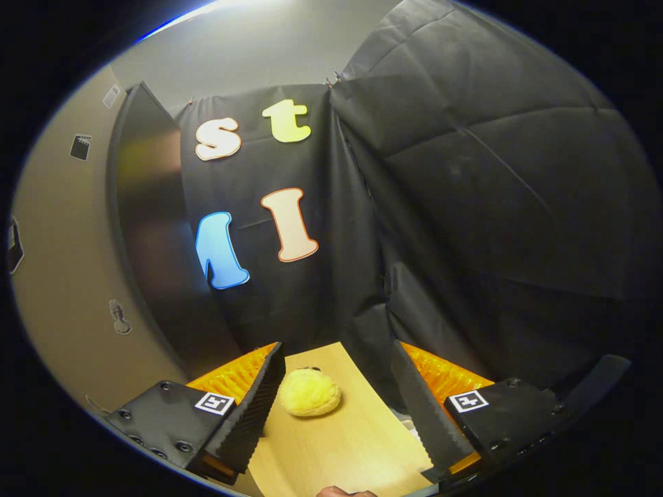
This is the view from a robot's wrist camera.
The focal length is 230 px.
Estimate depth: pixel column 487, row 388. No need to be exact. Write numbers in words. -> six centimetres
How much distance separates the camera from pixel column 287, row 177? No need to be exact. Write numbers in words. -> eighty-one centimetres
What's the depth to pixel column 194, row 306? No need to be exact. Write numbers in words. -> thirty-eight centimetres
Say the depth of pixel column 432, row 266. No need to be exact. Write numbers in words. -> fifty-eight centimetres
Could you check which is nearer to the camera, pixel column 351, row 319 or pixel column 492, row 208? -> pixel column 492, row 208
For this image, determine the depth of pixel column 469, row 212. No need to be exact. Write numbers in words. -> forty-one centimetres
